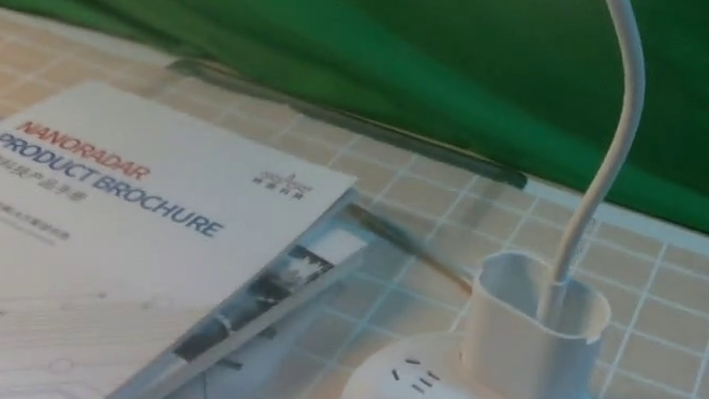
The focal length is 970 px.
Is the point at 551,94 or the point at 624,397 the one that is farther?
the point at 551,94

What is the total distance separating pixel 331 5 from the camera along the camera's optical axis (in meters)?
0.71

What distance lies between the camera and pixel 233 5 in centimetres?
73.4

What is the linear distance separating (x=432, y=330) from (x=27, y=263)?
0.21 meters

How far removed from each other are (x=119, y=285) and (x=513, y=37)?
30.7 cm

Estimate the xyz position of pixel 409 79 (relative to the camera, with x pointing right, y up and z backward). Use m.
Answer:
(0.039, 0.084, -0.693)

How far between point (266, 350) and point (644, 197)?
290 millimetres

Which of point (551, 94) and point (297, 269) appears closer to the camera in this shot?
point (297, 269)

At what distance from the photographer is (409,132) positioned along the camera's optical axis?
71.8 centimetres

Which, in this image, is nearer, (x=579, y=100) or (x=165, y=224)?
(x=165, y=224)

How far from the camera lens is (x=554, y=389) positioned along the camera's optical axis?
45.2cm

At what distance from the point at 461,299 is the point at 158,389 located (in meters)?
0.19

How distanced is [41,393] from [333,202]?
19.5 cm

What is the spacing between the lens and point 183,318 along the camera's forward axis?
1.616 feet

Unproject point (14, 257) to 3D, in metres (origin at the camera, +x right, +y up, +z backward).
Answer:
(-0.168, -0.030, -0.518)

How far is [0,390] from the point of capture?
0.45 meters

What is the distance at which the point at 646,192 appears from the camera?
65.9 centimetres

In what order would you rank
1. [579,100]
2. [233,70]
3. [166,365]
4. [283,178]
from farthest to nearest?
[233,70] > [579,100] > [283,178] > [166,365]

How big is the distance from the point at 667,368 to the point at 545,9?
0.25 m

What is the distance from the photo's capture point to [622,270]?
2.009ft

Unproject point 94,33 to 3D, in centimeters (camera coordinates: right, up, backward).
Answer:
(-19.4, 12.5, -78.8)

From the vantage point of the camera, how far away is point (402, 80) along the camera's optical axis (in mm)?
693

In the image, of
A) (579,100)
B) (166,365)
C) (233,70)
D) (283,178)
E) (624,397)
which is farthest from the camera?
(233,70)
